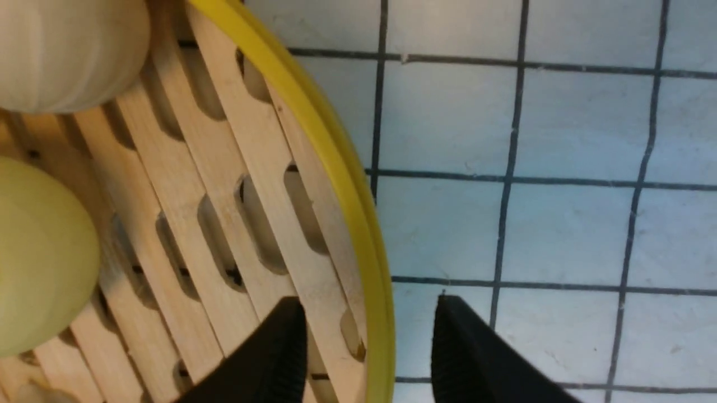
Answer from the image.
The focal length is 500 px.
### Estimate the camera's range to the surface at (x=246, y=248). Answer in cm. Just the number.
16.6

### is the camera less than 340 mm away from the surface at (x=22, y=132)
yes

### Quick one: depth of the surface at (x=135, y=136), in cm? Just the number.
15.9

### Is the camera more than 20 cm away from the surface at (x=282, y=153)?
no

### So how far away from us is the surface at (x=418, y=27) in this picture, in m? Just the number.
0.163

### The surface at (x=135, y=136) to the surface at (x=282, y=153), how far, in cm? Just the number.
4.6

